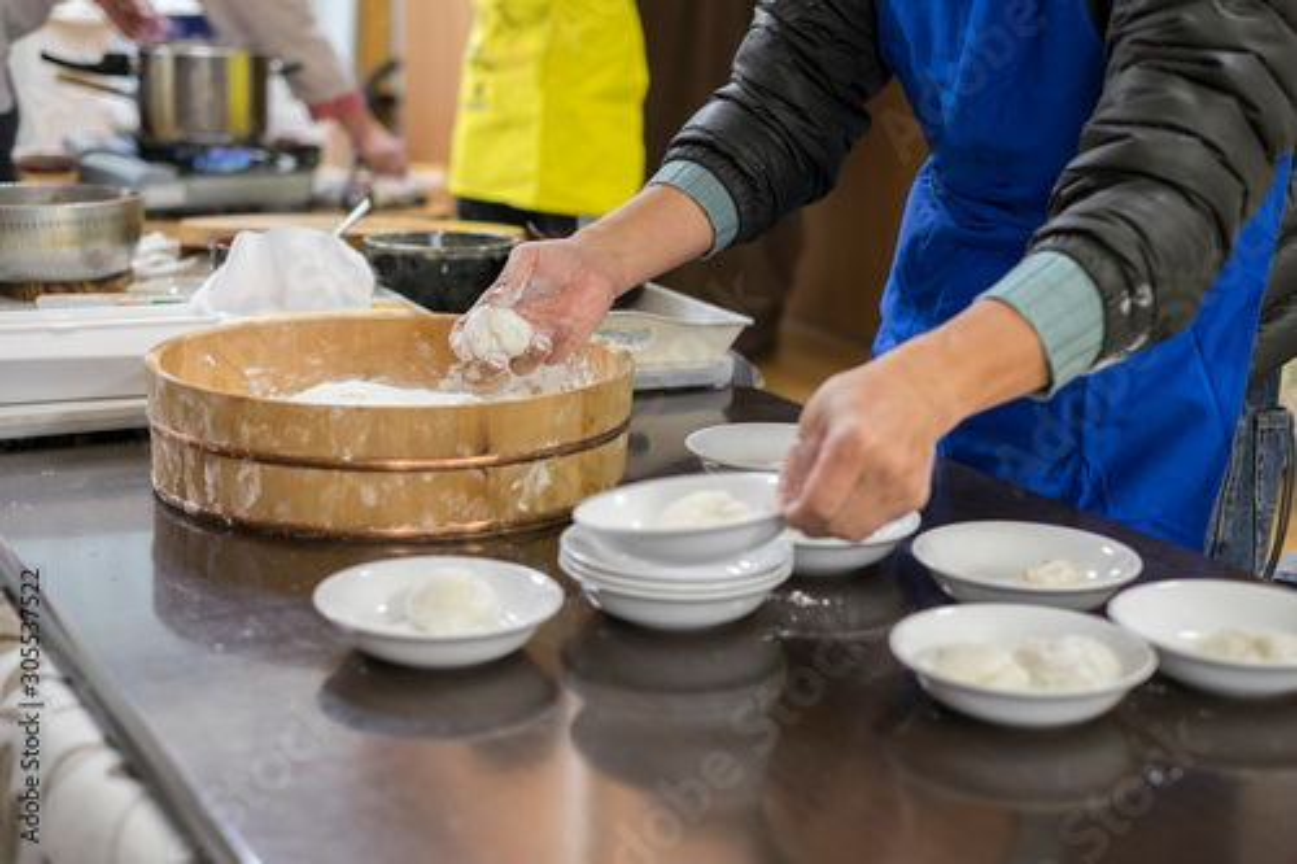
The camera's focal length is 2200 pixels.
Q1. From the camera, how far is the metal pot @ (190, 92)? Tell me briefly.
A1. The metal pot @ (190, 92) sits about 10.2 ft away.

Q2. Estimate, in the real 3D scene, the distance from the white cloth @ (289, 273) to the metal pot @ (190, 92). Tell me briefly.
A2. Around 3.8 ft, point to point.

Q3. If I'm looking through this camera, how far away is the white cloth? Tell me briefly.
A3. Estimated at 6.8 ft.

Q4. What's the camera's distance to the white ceramic bowl @ (1010, 639)? Tell me briefly.
A4. It's roughly 4.7 ft from the lens.

